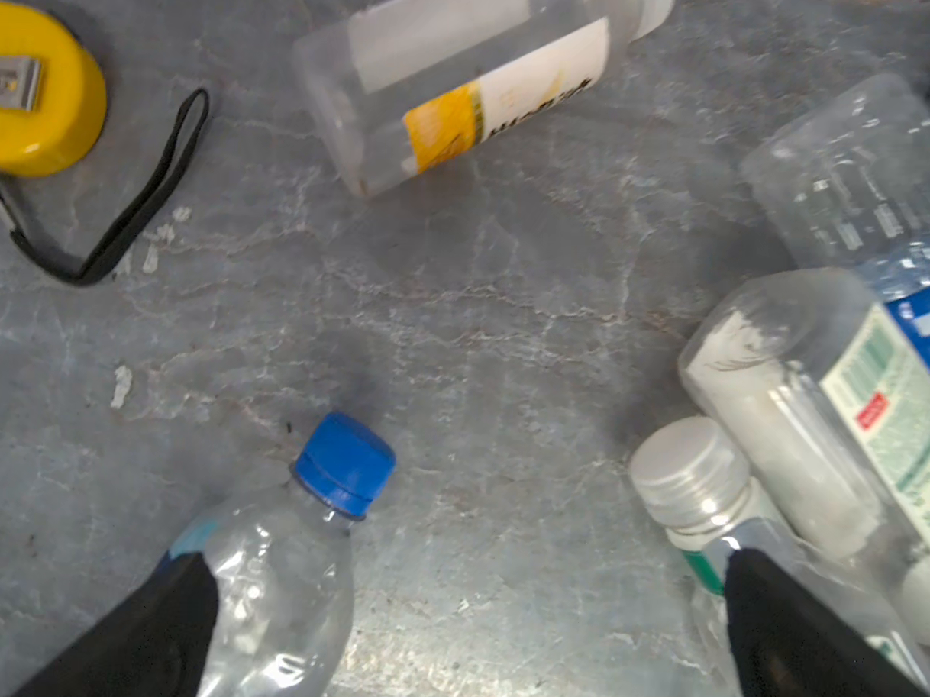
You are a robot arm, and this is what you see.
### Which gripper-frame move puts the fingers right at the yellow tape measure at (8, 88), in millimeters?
left by 163 / up by 65 / forward by 137

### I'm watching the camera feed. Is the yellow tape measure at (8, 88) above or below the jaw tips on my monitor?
above

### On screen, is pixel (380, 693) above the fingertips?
no

